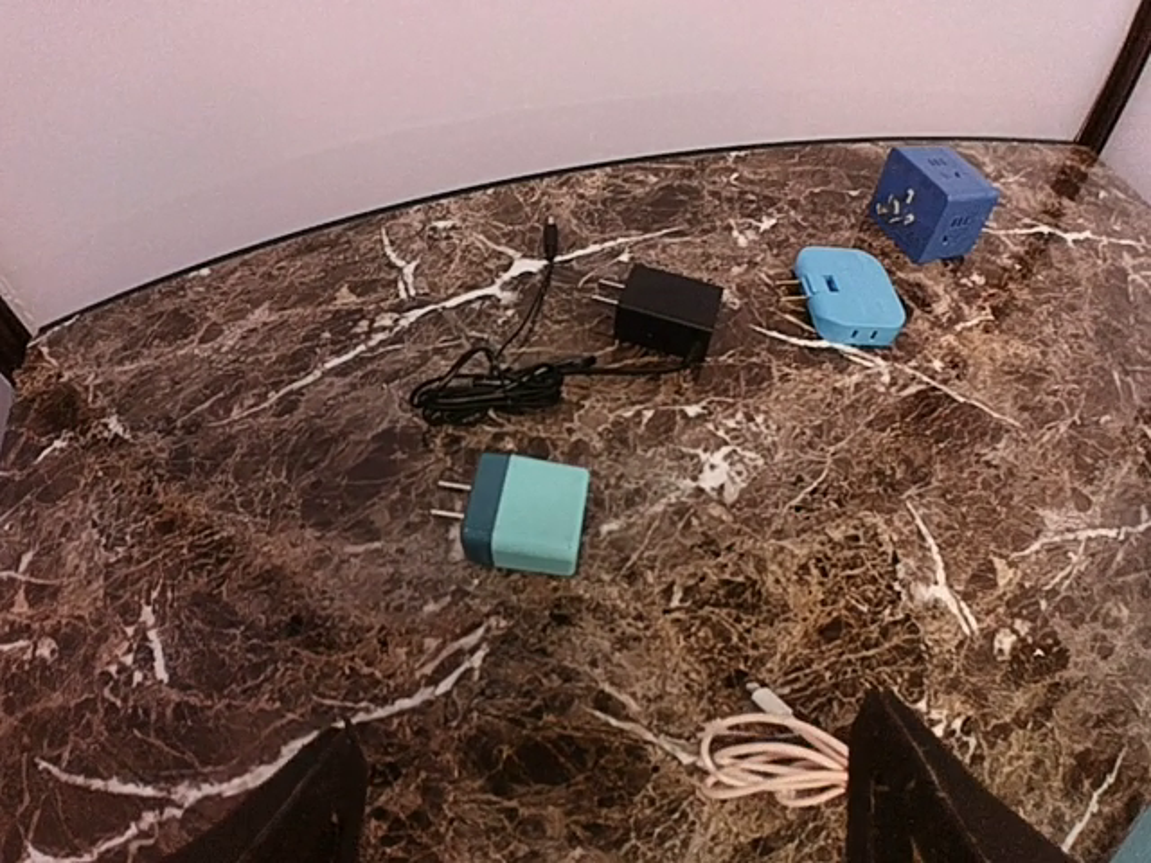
### If a laser pointer held at the black adapter at (666, 311) put its dot on the light blue plug at (849, 293), in which direction across the image was it shining, right or left?
(A) left
(B) right
B

### Tap the light blue plug at (849, 293) on its side farthest from the black adapter at (666, 311). Does it scoot right or left as the camera sees it?
(A) left
(B) right
A

### Sweeping a vertical line from the image's left edge toward its right, would it reach the dark blue cube adapter at (934, 200) before the teal two-prong plug at (526, 513)?
(A) no
(B) yes
A

### After releasing the dark blue cube adapter at (934, 200), which way in the camera image should the wrist move to get to the teal two-prong plug at (526, 513), right or left?
(A) left
(B) right
A

### If you rotated this photo by 180 degrees, would the light blue plug at (849, 293) be the higher of the two, compared with the teal two-prong plug at (526, 513)?
(A) yes
(B) no
B

